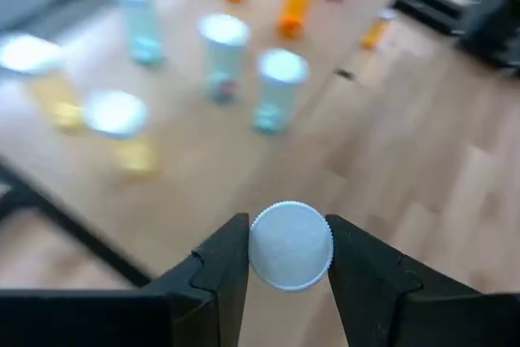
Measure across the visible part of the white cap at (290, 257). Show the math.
Real size ≈ 2.6 cm
Edges: (290, 202), (290, 291)
Size in the image = 291 - 202 = 89 px
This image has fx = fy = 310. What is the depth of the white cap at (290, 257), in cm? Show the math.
Depth = focal length · real size / size in the image = 310 · 2.6 / 89 = 9.1 cm
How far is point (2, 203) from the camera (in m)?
0.32
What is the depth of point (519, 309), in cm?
3.6
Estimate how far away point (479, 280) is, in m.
0.37
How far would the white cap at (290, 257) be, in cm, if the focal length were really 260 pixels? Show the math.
Depth = focal length · real size / size in the image = 260 · 2.6 / 89 = 7.6 cm
